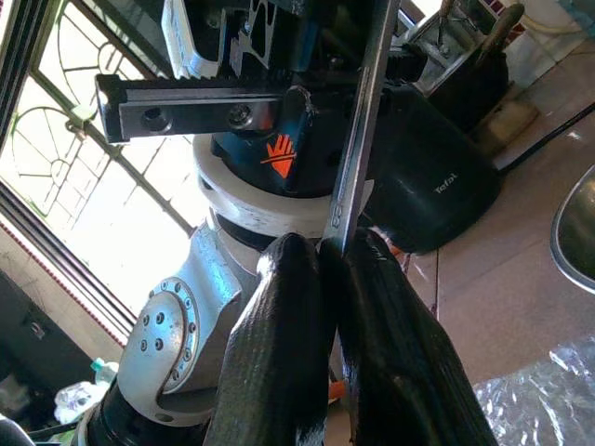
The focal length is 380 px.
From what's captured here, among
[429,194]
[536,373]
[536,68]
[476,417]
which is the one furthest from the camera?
[536,68]

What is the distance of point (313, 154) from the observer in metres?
0.10

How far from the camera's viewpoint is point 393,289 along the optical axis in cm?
6.8

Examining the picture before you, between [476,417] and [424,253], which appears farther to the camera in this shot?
[424,253]

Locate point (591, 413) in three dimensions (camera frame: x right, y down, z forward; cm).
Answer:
(12.3, 8.2, 15.6)

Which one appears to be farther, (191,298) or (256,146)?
(191,298)

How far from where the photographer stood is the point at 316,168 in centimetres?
10.0

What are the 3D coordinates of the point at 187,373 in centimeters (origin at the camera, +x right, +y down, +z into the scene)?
(-4.9, 6.9, 16.3)

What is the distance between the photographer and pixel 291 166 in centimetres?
9.7

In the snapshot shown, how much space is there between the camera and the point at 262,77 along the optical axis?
3.85 inches

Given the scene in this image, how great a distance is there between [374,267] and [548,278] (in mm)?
228

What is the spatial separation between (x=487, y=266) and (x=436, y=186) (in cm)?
11.5

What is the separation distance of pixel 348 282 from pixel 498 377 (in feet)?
0.61

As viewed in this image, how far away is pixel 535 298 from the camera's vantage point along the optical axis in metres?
0.24

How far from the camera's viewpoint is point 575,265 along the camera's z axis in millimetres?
197

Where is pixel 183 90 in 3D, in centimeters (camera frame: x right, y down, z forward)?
(-2.7, -2.9, 8.6)

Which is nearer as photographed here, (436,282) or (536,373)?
(536,373)

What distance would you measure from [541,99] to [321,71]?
0.61 metres

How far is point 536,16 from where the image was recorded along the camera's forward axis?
64.0cm

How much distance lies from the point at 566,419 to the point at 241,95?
0.19 meters

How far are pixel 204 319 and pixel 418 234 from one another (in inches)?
12.86

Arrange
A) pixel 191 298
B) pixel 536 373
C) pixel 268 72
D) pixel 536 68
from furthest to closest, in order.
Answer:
pixel 536 68
pixel 536 373
pixel 191 298
pixel 268 72

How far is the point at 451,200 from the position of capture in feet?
1.31
